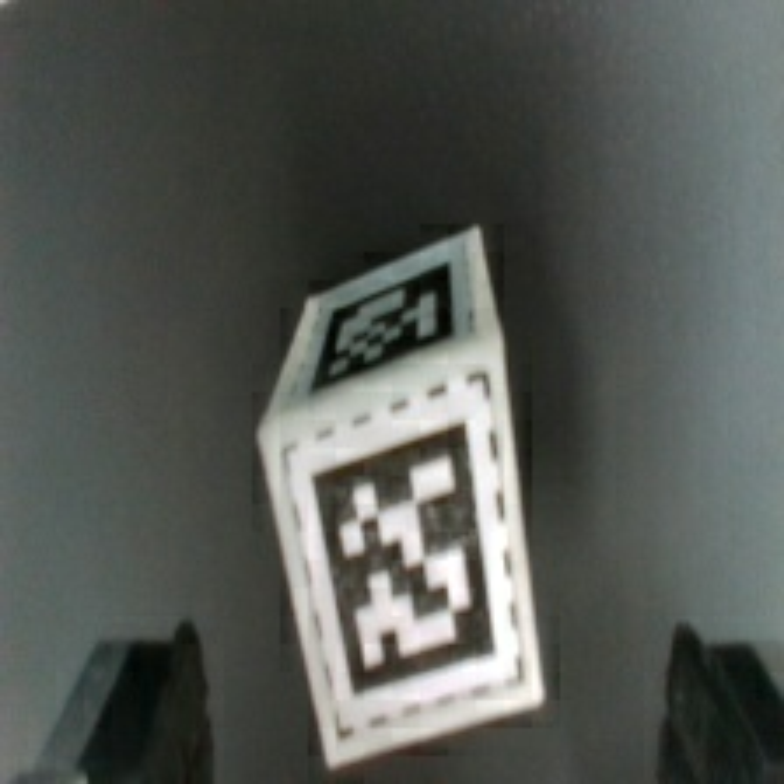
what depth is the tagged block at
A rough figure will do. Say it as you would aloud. sixty-eight millimetres
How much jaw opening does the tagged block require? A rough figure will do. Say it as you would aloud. thirty-one millimetres
